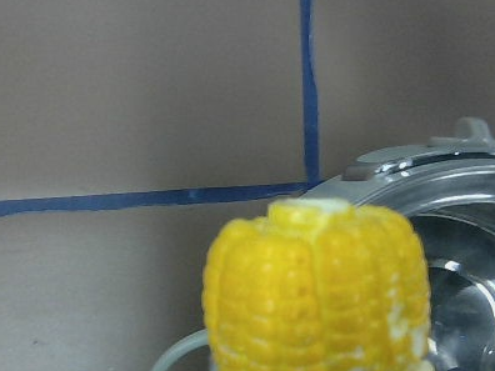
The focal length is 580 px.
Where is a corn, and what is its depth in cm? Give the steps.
Pixel: (315, 286)
Opposite edges: (217, 365), (423, 358)
Size in pixels = sqrt((423 - 217)**2 + (365 - 358)**2) = 206 px
Actual size ~ 4.5 cm
Depth = focal length * actual size / size in pixels = 580 * 4.5 / 206 = 12.7 cm
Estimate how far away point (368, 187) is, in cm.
25.8
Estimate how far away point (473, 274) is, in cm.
36.0
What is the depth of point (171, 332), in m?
0.38
